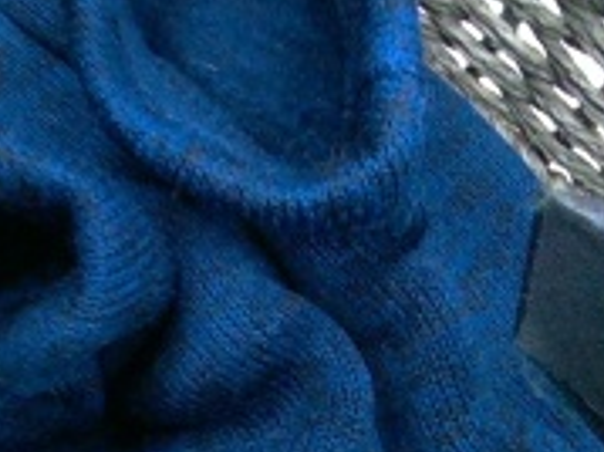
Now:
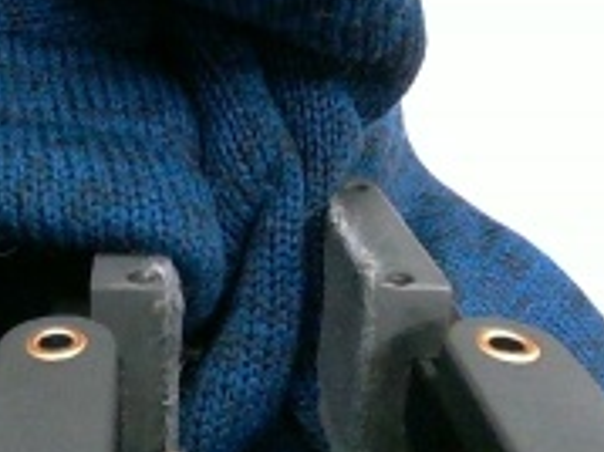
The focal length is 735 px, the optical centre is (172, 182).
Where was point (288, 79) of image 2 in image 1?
moved
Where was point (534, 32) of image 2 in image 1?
out of view
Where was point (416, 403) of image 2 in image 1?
on the gripper
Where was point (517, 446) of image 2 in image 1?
moved
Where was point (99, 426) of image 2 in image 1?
moved
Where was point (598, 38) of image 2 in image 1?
out of view
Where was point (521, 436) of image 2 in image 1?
moved
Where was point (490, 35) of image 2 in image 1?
out of view
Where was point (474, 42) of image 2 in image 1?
out of view
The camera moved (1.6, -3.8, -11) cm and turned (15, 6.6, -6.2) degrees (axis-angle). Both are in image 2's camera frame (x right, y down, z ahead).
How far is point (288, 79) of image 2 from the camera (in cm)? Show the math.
Match in image 1: it moved, so can't triangulate
Estimated depth: about 10.1 cm
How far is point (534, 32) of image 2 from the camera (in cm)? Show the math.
Match in image 1: out of view, so can't triangulate
Estimated depth: about 45.7 cm
